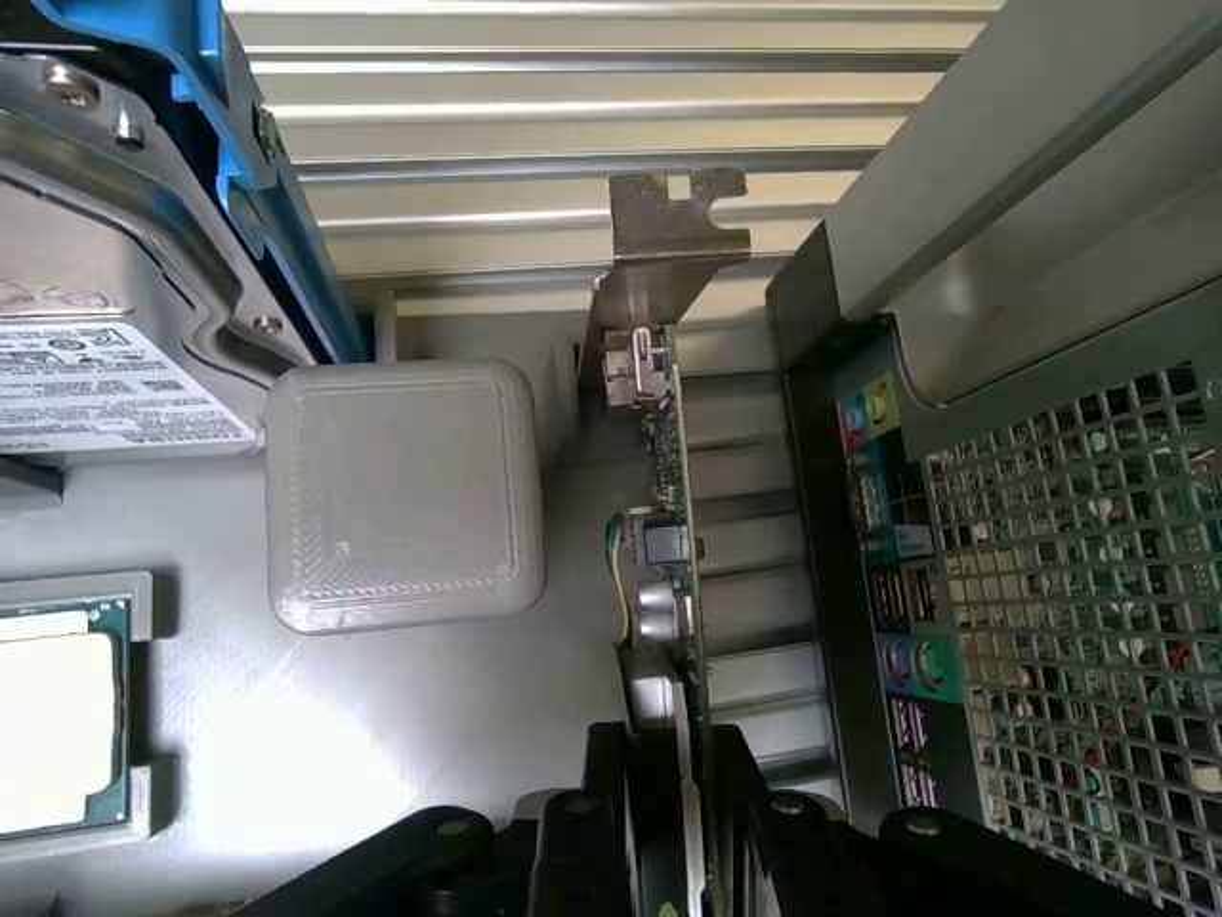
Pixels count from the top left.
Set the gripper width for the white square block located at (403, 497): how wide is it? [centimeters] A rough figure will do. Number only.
3

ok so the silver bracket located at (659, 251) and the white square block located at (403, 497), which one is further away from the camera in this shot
silver bracket

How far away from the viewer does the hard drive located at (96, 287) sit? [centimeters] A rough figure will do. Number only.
11

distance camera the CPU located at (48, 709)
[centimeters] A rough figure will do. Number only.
18

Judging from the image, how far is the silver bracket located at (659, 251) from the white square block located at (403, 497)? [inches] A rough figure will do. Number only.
2

